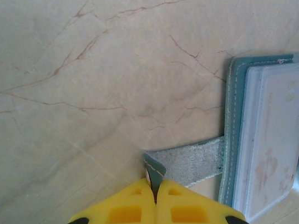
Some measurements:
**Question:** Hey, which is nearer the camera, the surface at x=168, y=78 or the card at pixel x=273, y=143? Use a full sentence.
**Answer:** Between the surface at x=168, y=78 and the card at pixel x=273, y=143, the one closer to the camera is the surface at x=168, y=78.

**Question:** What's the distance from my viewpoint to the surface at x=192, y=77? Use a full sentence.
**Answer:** The distance between the lens and the surface at x=192, y=77 is 3.7 inches.

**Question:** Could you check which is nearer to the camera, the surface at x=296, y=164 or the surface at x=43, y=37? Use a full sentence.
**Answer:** Measured from the camera, the closer of the surface at x=296, y=164 and the surface at x=43, y=37 is the surface at x=43, y=37.

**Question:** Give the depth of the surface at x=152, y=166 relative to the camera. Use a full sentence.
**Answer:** The picture puts the surface at x=152, y=166 at a depth of 3.6 inches.

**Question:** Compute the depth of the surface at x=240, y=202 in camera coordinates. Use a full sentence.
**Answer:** In this image, the depth of the surface at x=240, y=202 is roughly 4.5 inches.

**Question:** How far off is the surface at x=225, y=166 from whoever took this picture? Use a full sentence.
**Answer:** The surface at x=225, y=166 sits 4.4 inches from the camera.

